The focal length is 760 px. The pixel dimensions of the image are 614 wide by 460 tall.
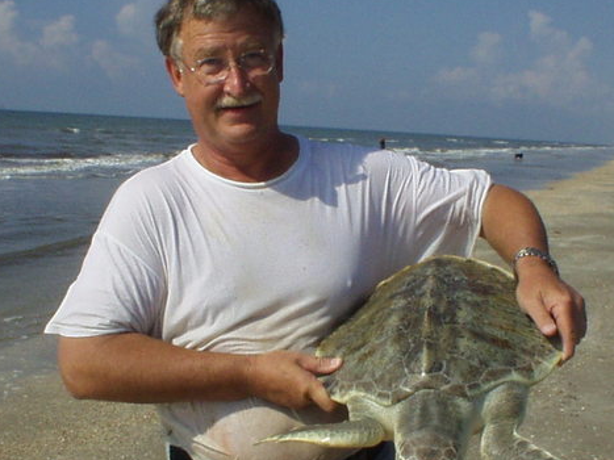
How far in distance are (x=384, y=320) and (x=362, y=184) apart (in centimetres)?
46

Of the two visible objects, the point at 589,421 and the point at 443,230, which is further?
the point at 589,421

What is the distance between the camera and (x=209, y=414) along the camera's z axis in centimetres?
229

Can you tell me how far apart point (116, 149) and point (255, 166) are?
47.2 meters

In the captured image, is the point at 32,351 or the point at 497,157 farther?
the point at 497,157

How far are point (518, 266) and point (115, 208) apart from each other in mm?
1296

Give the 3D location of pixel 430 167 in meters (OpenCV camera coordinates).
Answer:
(0.44, -0.22, 2.70)

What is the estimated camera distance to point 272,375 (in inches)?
85.6

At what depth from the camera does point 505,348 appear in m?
2.67

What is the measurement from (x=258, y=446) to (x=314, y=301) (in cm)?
48

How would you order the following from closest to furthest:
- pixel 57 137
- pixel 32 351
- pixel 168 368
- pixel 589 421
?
pixel 168 368 → pixel 589 421 → pixel 32 351 → pixel 57 137

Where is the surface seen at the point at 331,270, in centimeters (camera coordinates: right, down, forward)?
(8, 13, 237)

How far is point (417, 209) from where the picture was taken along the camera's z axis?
2.60 m

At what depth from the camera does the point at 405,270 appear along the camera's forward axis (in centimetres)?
271

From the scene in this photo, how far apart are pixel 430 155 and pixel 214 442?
190 feet

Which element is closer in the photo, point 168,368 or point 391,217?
point 168,368

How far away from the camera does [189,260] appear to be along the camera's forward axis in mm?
2271

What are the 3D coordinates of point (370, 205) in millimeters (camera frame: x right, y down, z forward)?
(204, -77, 2468)

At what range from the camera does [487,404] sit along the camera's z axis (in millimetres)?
2613

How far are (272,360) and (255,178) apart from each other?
582mm

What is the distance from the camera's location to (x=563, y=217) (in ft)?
62.8

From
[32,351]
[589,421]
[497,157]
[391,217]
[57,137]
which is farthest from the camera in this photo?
[497,157]

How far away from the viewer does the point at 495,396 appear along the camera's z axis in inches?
103
